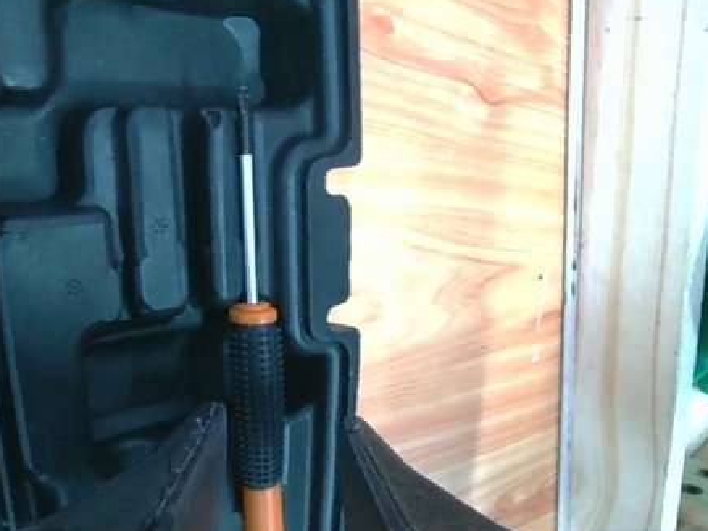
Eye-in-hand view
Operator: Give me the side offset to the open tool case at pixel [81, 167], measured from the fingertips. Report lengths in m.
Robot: 0.04 m to the left.
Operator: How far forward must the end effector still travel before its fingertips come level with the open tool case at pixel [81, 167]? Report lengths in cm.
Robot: 2 cm.
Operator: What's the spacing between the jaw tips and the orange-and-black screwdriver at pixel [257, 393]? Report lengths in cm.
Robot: 1 cm.
